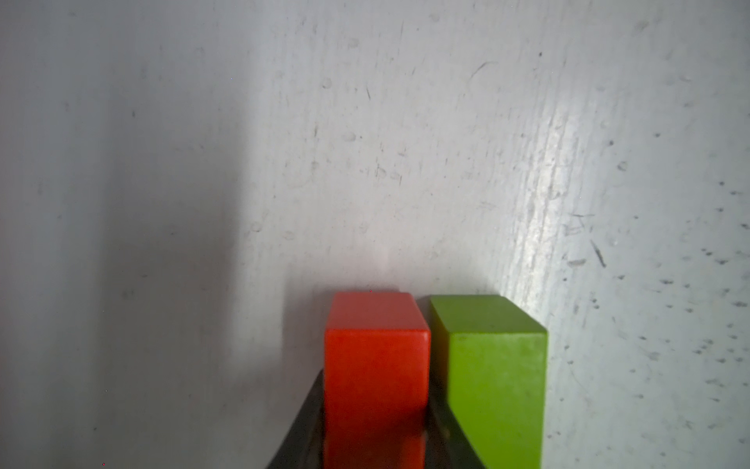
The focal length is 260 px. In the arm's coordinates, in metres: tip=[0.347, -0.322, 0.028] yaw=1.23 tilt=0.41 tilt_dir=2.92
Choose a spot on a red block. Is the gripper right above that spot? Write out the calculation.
Red block: at (376, 372)
Going straight down, the gripper lands at: (373, 378)
Gap right in the image ≈ 0.001 m
Gap up in the image ≈ 0.014 m
Image right, in the arm's axes = (cos(yaw), sin(yaw)) = (cos(1.23), sin(1.23)) = (0.334, 0.942)
Image up, in the arm's axes = (-sin(yaw), cos(yaw)) = (-0.942, 0.334)
Move = gap right * image right + gap up * image up = 0.001 * (0.334, 0.942) + 0.014 * (-0.942, 0.334) = (-0.013, 0.006) m
New position = tip + move = (0.347, -0.322) + (-0.013, 0.006) = (0.334, -0.316) m
Distance to move = sqrt((-0.013)^2 + 0.006^2) = 0.014 m
Lined up (within 0.02 m)? 0.014 < 0.02, so yes
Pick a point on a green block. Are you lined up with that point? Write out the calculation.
Green block: at (488, 339)
Going straight down, the gripper lands at: (373, 378)
Gap right in the image ≈ 0.034 m
Gap up in the image ≈ 0.021 m
Image right, in the arm's axes = (cos(yaw), sin(yaw)) = (cos(1.23), sin(1.23)) = (0.334, 0.942)
Image up, in the arm's axes = (-sin(yaw), cos(yaw)) = (-0.942, 0.334)
Move = gap right * image right + gap up * image up = 0.034 * (0.334, 0.942) + 0.021 * (-0.942, 0.334) = (-0.008, 0.039) m
New position = tip + move = (0.347, -0.322) + (-0.008, 0.039) = (0.339, -0.283) m
Distance to move = sqrt((-0.008)^2 + 0.039^2) = 0.040 m
Lined up (within 0.02 m)? 0.040 >= 0.02, so no
